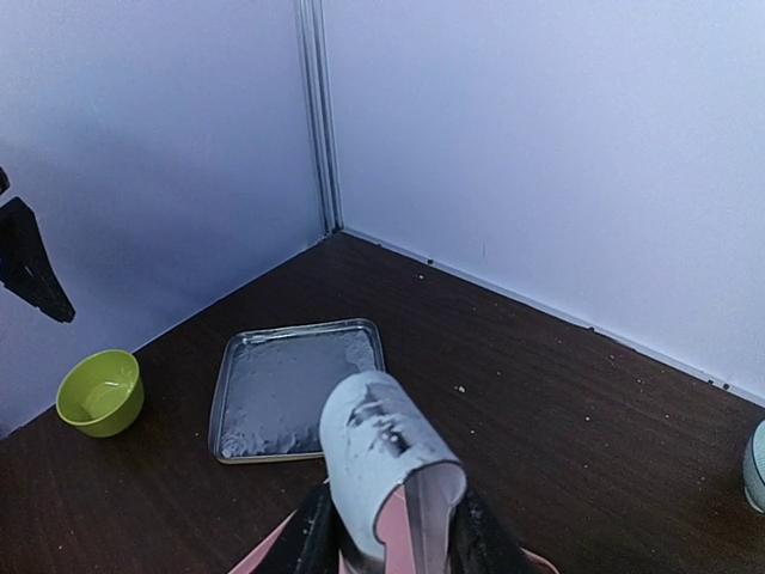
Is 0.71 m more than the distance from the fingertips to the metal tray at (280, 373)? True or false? True.
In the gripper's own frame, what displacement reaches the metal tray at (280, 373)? Left by 0.124 m; down by 0.180 m; forward by 0.298 m.
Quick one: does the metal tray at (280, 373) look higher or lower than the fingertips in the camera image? Higher.
